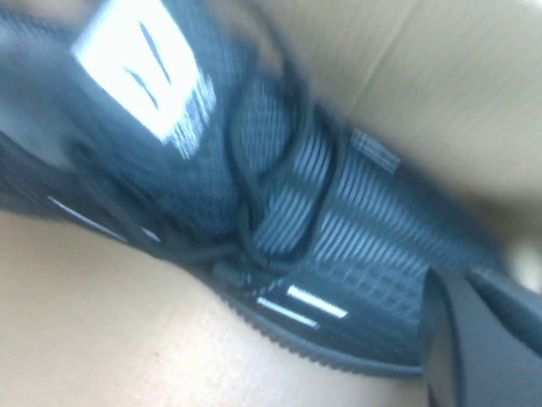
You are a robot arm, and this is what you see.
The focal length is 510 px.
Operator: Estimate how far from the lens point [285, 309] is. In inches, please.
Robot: 9
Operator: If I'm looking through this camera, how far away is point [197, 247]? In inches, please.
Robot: 9
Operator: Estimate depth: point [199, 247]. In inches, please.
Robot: 9
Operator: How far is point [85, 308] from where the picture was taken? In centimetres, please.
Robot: 25
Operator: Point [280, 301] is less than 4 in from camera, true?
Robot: No
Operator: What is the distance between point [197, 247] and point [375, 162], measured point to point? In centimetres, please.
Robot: 9
